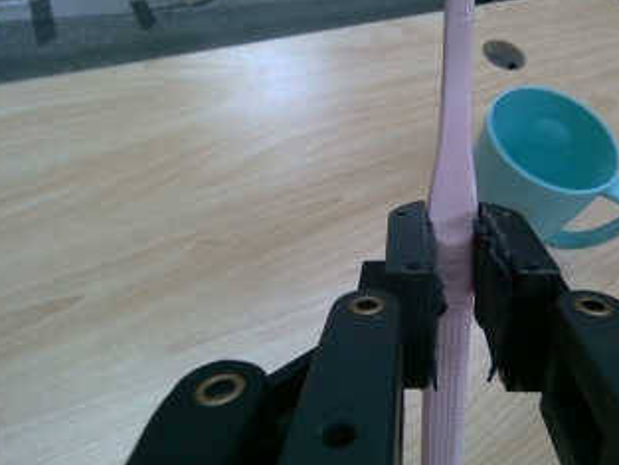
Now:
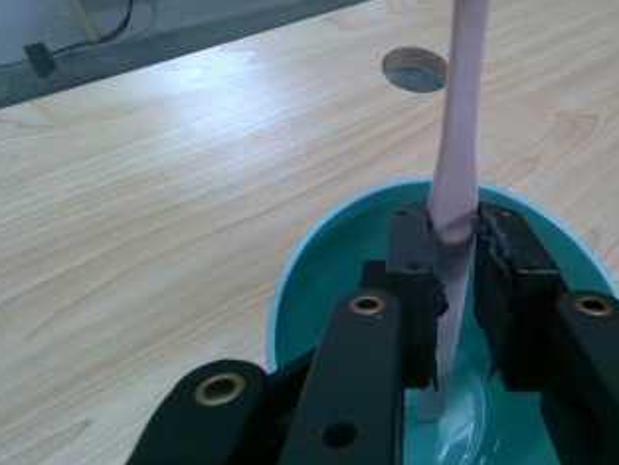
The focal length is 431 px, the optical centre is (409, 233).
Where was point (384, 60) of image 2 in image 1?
[484, 46]
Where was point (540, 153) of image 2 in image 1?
hidden
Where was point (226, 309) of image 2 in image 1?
[402, 162]
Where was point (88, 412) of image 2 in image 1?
[341, 193]
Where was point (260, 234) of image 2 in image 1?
[417, 130]
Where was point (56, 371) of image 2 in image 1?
[323, 173]
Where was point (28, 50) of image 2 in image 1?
[134, 5]
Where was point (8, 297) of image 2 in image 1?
[294, 136]
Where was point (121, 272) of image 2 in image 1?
[347, 135]
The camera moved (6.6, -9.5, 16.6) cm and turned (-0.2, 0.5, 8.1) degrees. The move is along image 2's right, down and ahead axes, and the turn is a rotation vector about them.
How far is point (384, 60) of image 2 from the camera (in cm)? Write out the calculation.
Match in image 1: (484, 46)
Lens distortion: small
Without the rotation = (484, 46) rotated by (0.2, -0.5, -8.1) degrees = (453, 36)
Disparity in x = 453 - 384 = 69 px
Pixels from centre = 453 - 409 = 44 px
Depth = (focal length * move right - pixels from centre * move ahead) / disparity = (431 * 6.6 - 44 * 16.6) / 69 = (2844.6 - 730.4) / 69 = 2114.2 / 69 = 30.6 cm
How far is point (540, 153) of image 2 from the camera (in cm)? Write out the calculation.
Match in image 1: hidden, so can't triangulate
Estimated depth ≈ 27.9 cm
